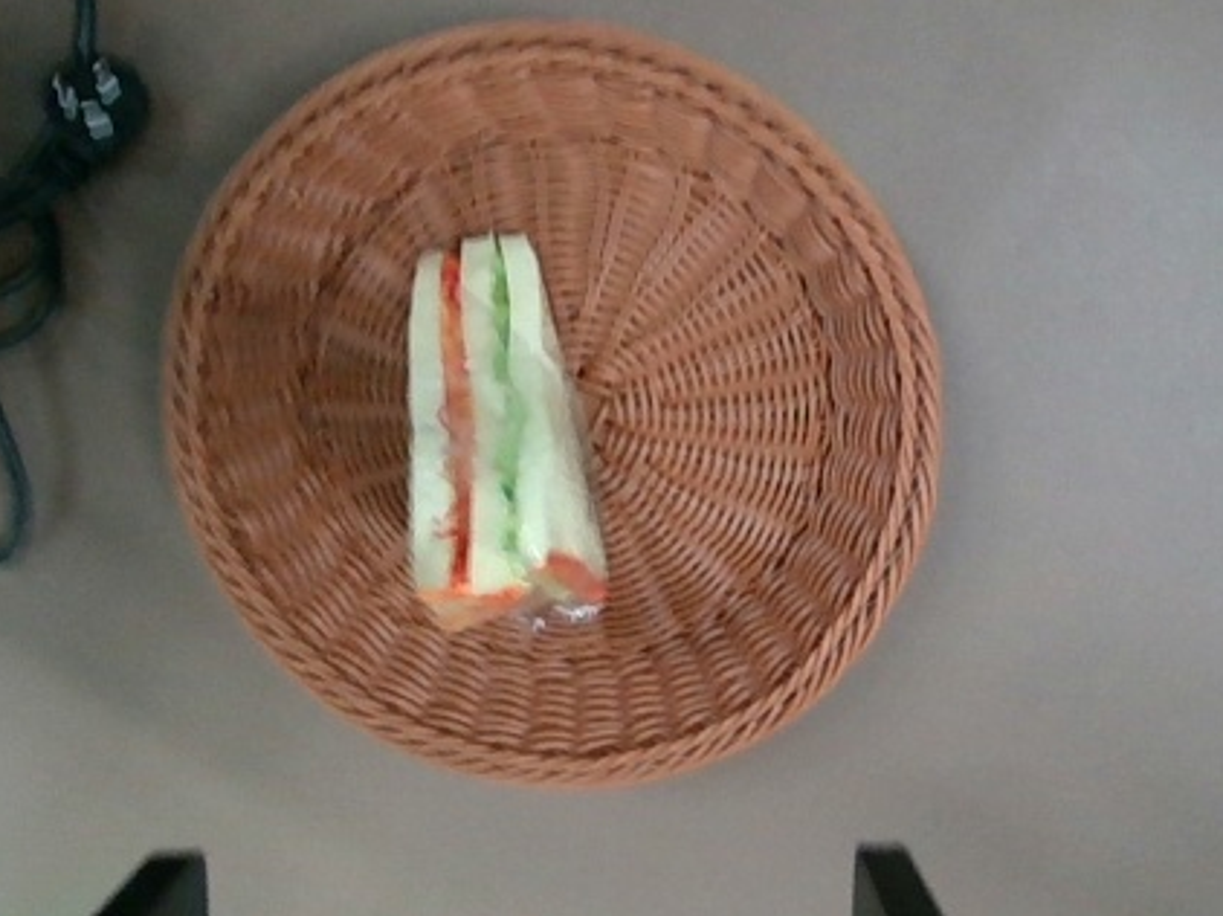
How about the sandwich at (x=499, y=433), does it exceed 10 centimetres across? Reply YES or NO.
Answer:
NO
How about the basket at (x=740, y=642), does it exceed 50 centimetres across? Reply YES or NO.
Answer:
NO
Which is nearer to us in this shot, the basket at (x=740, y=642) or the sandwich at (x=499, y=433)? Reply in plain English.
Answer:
Measured from the camera, the closer of the basket at (x=740, y=642) and the sandwich at (x=499, y=433) is the sandwich.
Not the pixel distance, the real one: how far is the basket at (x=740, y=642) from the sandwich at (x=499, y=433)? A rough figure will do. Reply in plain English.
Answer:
A straight line from the basket at (x=740, y=642) to the sandwich at (x=499, y=433) would be 14 centimetres long.
